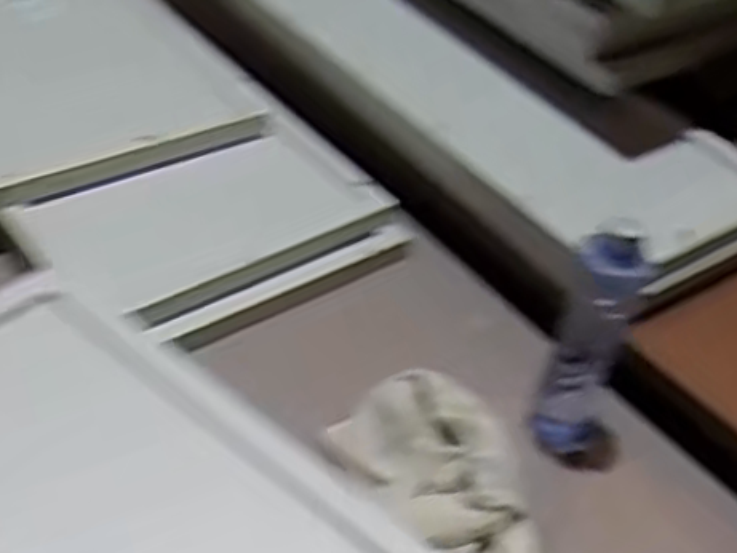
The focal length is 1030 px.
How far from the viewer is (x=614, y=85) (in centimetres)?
94.4

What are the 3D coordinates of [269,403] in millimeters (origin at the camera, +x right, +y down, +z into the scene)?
(-74, 95, 775)

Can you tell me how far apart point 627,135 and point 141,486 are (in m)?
0.563

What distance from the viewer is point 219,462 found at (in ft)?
1.939

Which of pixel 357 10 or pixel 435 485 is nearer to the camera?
pixel 435 485

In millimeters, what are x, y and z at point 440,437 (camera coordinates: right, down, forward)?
(54, 119, 762)

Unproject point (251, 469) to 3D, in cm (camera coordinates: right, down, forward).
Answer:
(-6.7, 11.0, 58.9)

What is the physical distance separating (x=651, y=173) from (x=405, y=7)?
0.335 m

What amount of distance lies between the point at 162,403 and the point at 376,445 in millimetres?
204

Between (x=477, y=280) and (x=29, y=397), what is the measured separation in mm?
432

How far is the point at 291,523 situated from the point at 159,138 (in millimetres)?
453

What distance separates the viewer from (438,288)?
88.9cm

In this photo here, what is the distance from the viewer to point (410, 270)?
0.894 m

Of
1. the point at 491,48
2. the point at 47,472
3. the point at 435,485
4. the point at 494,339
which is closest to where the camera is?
the point at 47,472

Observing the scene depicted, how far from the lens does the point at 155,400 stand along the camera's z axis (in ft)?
1.988

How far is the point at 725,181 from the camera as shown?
88.0 cm

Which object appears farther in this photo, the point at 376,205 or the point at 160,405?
the point at 376,205

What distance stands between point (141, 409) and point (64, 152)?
364mm

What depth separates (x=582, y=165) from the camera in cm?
94.1

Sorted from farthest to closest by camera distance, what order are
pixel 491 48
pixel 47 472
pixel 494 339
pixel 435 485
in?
pixel 491 48
pixel 494 339
pixel 435 485
pixel 47 472

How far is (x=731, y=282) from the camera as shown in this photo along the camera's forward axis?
85.9 centimetres

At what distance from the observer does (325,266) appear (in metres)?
0.897
